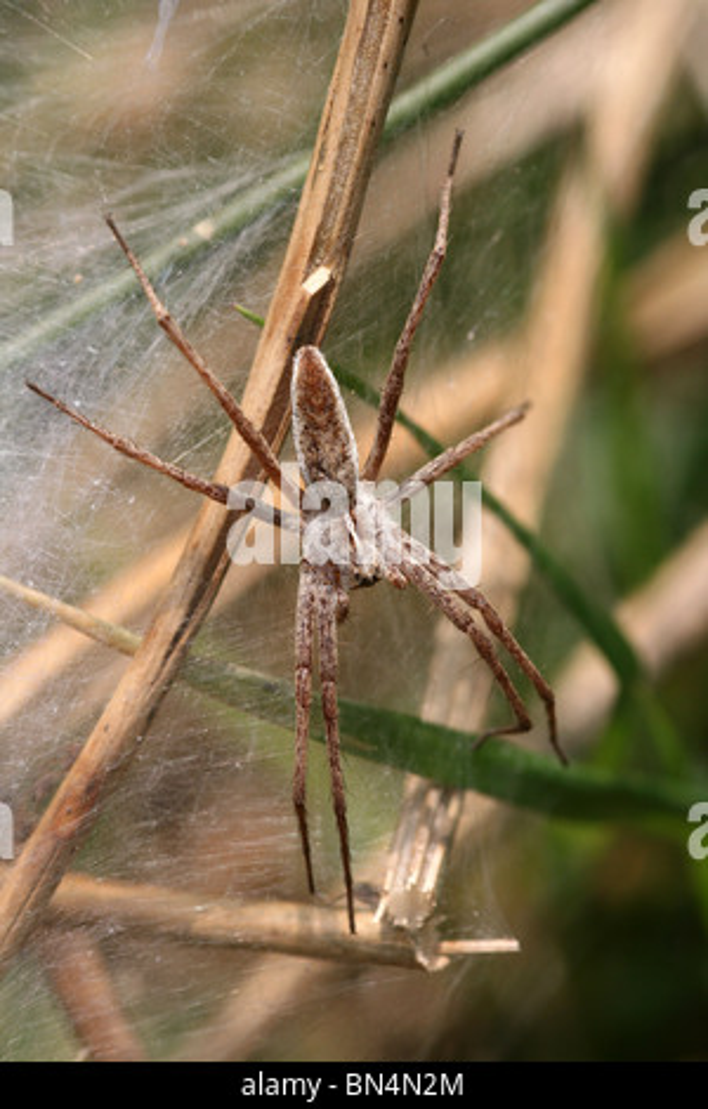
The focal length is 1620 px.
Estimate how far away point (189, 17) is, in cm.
8.8
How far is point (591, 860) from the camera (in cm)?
11.0
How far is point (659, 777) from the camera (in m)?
0.11
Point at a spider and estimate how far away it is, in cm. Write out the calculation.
Position in the image: (345, 529)
Endpoints: (112, 218), (352, 926)
Apparent size = sqrt((352 - 112)^2 + (926 - 218)^2) = 748 px
Physical size ≈ 4.2 cm
Depth = focal length * physical size / apparent size = 1620 * 4.2 / 748 = 9.1 cm
